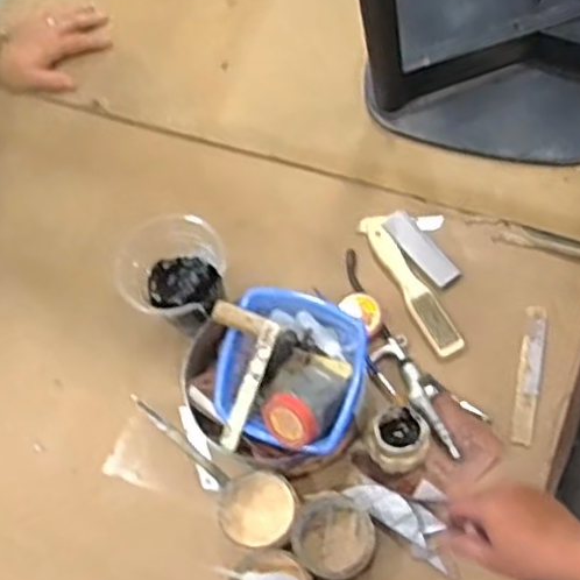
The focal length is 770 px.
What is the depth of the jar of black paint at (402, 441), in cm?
80.8
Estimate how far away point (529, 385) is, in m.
0.877
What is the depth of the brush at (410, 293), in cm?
90.8
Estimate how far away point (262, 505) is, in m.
0.784
